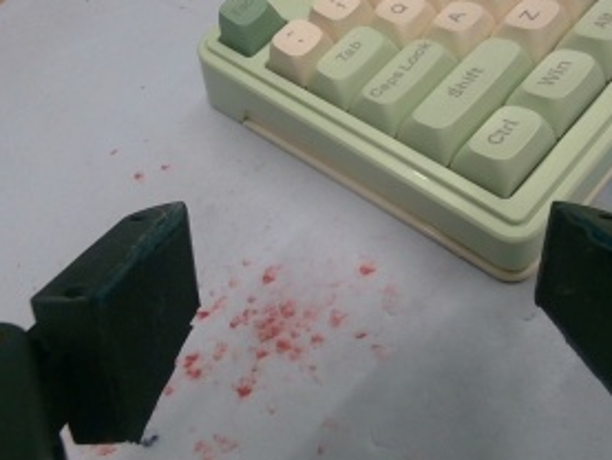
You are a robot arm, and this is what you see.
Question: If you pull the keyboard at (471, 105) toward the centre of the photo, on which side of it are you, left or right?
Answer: left

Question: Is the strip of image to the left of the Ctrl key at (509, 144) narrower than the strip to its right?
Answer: no

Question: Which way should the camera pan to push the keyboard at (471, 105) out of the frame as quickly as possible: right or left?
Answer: left

